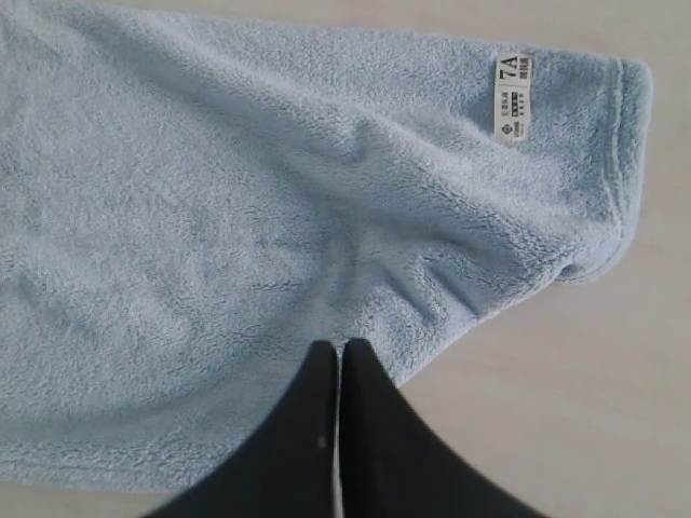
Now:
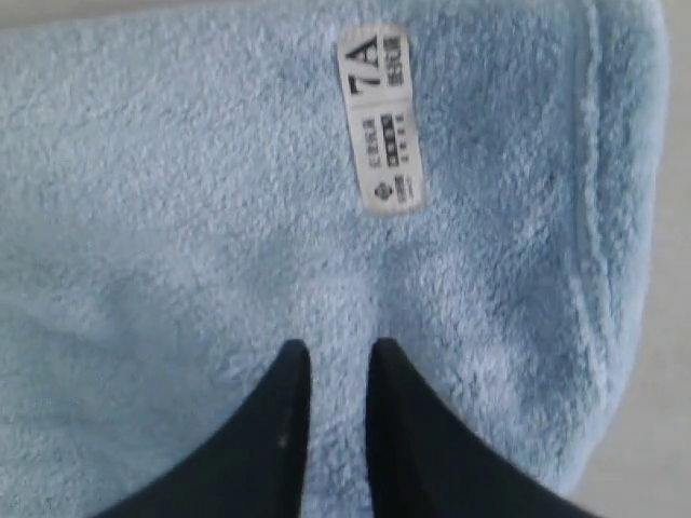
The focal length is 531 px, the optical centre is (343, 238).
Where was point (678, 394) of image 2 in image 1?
[652, 203]
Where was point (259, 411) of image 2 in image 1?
on the gripper
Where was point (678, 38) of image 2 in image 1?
[633, 36]
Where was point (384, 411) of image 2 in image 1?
on the gripper
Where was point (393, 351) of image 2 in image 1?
on the gripper
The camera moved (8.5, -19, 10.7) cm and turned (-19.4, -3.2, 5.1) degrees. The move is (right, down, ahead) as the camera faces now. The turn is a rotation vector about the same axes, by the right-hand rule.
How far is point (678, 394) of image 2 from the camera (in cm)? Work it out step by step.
In image 1: (652, 203)
Lens distortion: small
Corrected for the turn = (652, 203) rotated by (19.4, 3.2, -5.1) degrees = (713, -28)
Shift in y = -28 - 394 = -422 px
Pixels from centre = -28 - 238 = -266 px
Depth = (focal length * move down - pixels from centre * move ahead) / shift = (531 * (-19) - (-266) * 10.7) / (-422) = (-10089 - (-2846.2)) / (-422) = -7242.8 / (-422) = 17.2 cm
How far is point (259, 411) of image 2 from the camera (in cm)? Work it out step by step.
In image 1: it moves with the camera, so can't triangulate
Depth by eye ≈ 8.5 cm
